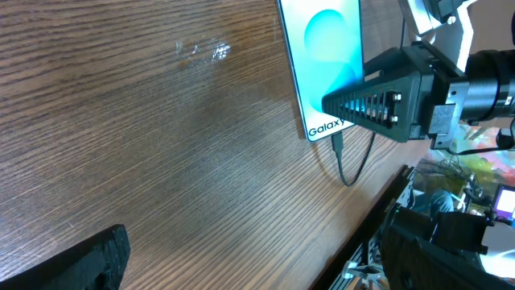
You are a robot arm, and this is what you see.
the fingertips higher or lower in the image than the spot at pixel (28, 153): Lower
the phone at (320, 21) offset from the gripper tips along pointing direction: 16.6 cm
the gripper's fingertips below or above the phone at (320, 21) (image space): Below
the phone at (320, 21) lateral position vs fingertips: Right: 5.2 cm
